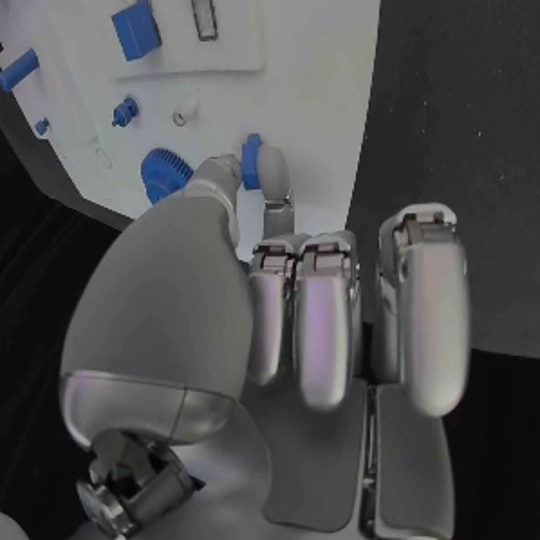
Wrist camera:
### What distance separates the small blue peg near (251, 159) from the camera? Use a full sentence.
The range from the camera to the small blue peg near (251, 159) is 12.8 centimetres.

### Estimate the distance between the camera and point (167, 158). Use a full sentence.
The image puts point (167, 158) at a depth of 17.2 centimetres.

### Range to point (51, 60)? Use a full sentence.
The distance between the camera and point (51, 60) comes out to 11.3 centimetres.

